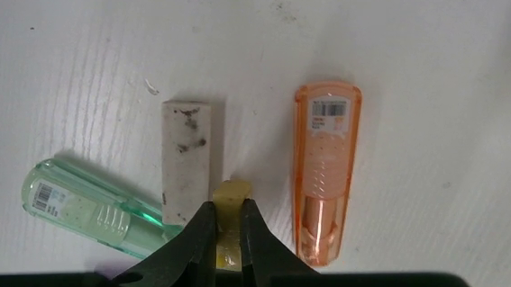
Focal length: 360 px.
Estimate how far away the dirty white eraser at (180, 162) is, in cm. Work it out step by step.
True size ≈ 2.0 cm
Endpoints: (162, 162), (209, 162)
Size in pixels = 209 − 162 = 47 px
Depth = focal length × true size ÷ size in pixels = 360 × 2.0 ÷ 47 = 15.3 cm
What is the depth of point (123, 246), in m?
0.161
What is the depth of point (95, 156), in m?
0.161
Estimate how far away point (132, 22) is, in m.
0.145
